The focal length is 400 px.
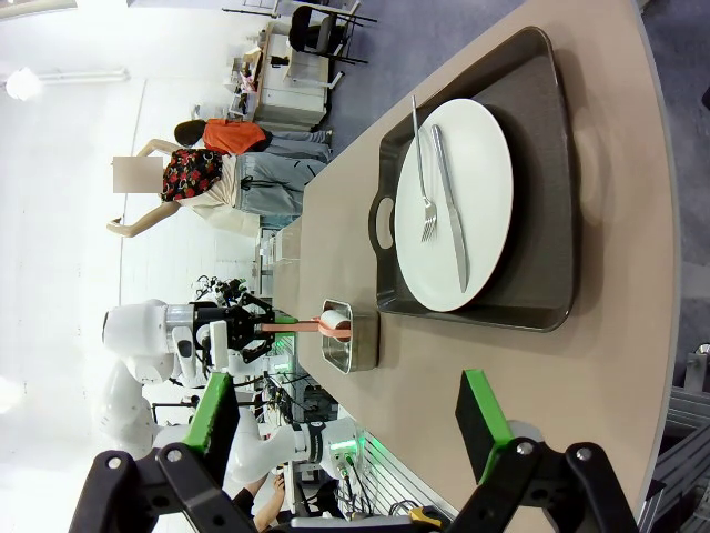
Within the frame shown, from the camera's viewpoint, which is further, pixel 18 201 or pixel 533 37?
pixel 18 201

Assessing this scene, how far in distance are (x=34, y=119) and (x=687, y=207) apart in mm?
6320

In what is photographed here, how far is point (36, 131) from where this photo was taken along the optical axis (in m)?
3.866

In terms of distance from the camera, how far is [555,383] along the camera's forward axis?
12.77 inches

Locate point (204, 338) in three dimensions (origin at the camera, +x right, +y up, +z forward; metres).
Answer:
(-0.245, -0.103, 0.615)

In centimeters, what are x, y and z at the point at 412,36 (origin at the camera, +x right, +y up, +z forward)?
(39.5, 168.0, 248.6)

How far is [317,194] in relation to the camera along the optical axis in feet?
3.757

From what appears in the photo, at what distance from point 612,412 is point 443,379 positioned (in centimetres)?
26.0

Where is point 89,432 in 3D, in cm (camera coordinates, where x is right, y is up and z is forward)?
(-349.5, -207.3, 416.5)

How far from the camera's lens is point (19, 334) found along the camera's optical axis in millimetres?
3794

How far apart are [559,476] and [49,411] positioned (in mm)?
5813

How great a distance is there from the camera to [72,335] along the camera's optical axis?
415.2 cm

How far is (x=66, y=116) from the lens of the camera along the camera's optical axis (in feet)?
13.300

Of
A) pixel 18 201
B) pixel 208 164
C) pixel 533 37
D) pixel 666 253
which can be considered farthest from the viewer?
pixel 18 201

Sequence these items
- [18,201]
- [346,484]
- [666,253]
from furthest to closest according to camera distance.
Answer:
[18,201], [346,484], [666,253]

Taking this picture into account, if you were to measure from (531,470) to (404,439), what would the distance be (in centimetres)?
54.8

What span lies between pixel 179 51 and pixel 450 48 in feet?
13.069

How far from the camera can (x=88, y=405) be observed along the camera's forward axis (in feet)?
13.790

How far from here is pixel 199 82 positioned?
15.926ft

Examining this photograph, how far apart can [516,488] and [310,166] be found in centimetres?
207.6

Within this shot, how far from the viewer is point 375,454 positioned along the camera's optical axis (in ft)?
3.382

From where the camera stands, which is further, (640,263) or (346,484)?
(346,484)

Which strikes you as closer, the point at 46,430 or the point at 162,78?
the point at 46,430
